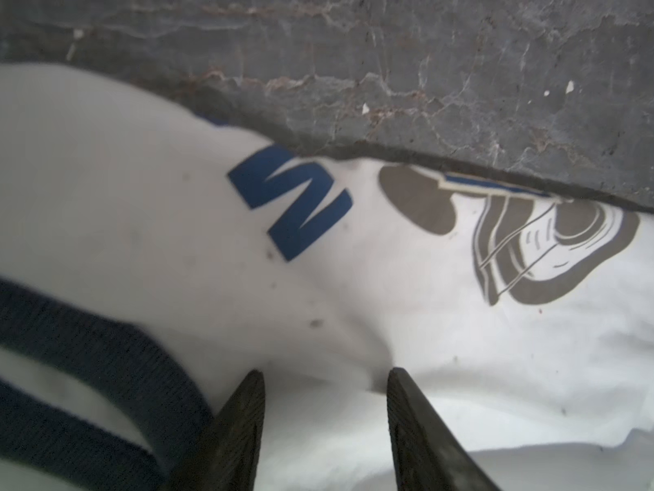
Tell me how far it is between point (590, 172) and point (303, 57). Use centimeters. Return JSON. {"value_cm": 15.3}
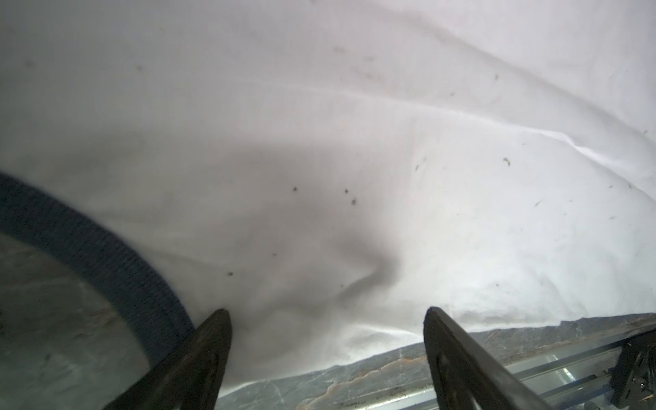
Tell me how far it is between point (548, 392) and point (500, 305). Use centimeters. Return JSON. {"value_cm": 12.7}
